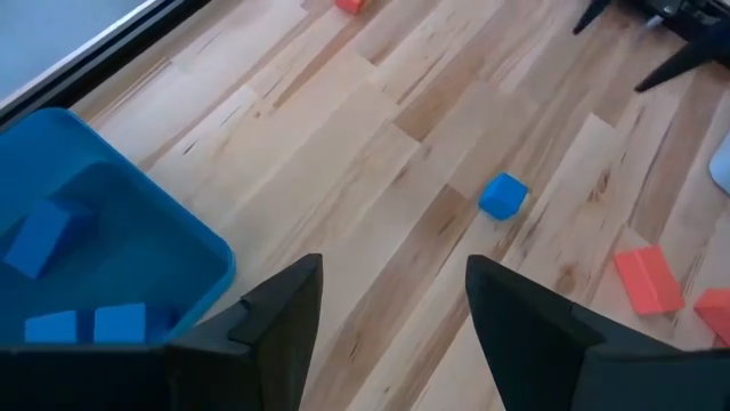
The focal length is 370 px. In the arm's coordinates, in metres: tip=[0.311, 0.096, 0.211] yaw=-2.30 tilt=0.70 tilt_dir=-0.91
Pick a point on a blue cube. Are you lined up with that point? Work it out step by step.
Blue cube: at (128, 324)
Spot straight below the gripper: (341, 317)
Gap right in the picture ≈ -0.144 m
Gap up in the picture ≈ -0.010 m
Picture right, in the arm's axes = (cos(yaw), sin(yaw)) = (cos(-2.30), sin(-2.30)) = (-0.666, -0.746)
Picture up, in the arm's axes = (-sin(yaw), cos(yaw)) = (0.746, -0.666)
Move = gap right × picture right + gap up × picture up = -0.144 × (-0.666, -0.746) + (-0.010) × (0.746, -0.666) = (0.088, 0.114) m
New position = tip + move = (0.311, 0.096) + (0.088, 0.114) = (0.399, 0.210) m
Distance to move = √(0.088² + 0.114²) = 0.144 m
Lined up (within 0.02 m)? 0.144 ≥ 0.02, so no
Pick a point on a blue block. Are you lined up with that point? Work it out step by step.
Blue block: at (505, 192)
Spot straight below the gripper: (341, 317)
Gap right in the picture ≈ 0.151 m
Gap up in the picture ≈ 0.112 m
Picture right, in the arm's axes = (cos(yaw), sin(yaw)) = (cos(-2.30), sin(-2.30)) = (-0.666, -0.746)
Picture up, in the arm's axes = (-sin(yaw), cos(yaw)) = (0.746, -0.666)
Move = gap right × picture right + gap up × picture up = 0.151 × (-0.666, -0.746) + 0.112 × (0.746, -0.666) = (-0.017, -0.187) m
New position = tip + move = (0.311, 0.096) + (-0.017, -0.187) = (0.294, -0.091) m
Distance to move = √((-0.017)² + (-0.187)²) = 0.188 m
Lined up (within 0.02 m)? 0.188 ≥ 0.02, so no
